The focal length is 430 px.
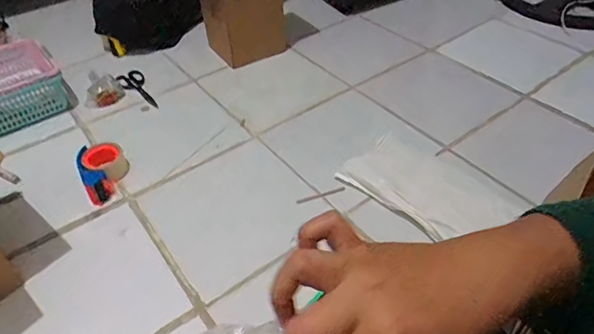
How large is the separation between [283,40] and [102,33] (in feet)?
1.863

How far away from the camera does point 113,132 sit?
106.3cm

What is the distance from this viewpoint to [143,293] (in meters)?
0.747

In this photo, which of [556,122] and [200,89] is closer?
[556,122]

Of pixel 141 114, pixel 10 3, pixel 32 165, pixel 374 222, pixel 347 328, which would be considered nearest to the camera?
pixel 347 328

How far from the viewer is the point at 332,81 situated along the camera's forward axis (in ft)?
3.872

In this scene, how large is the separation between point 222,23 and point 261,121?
30.2 cm

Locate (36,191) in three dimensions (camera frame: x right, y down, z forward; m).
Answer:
(-0.553, 0.053, 0.918)

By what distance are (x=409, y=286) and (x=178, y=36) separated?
4.111 feet

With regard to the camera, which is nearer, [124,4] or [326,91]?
[326,91]

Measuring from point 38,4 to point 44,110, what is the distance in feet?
1.441

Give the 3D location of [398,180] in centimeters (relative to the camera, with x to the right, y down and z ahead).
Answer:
(19.5, 2.6, 83.1)

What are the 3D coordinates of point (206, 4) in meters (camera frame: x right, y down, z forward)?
(-0.255, -0.458, 1.223)

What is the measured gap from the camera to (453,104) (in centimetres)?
118.1

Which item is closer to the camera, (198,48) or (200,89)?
(200,89)

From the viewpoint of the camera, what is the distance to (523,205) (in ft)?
2.699

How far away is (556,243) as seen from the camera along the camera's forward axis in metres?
0.266

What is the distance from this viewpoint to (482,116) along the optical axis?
1.159m

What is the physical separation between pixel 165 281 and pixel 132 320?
0.264ft

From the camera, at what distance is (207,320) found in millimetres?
689

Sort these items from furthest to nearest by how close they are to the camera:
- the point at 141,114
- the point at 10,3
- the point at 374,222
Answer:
1. the point at 10,3
2. the point at 141,114
3. the point at 374,222

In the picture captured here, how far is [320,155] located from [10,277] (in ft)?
2.073

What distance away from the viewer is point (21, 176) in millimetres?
949
